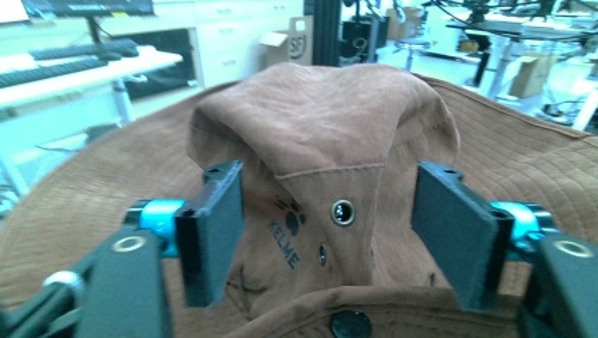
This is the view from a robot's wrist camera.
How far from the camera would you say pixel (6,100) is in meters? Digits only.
0.95
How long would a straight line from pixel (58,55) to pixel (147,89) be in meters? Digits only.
1.23
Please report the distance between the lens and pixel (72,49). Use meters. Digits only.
1.43
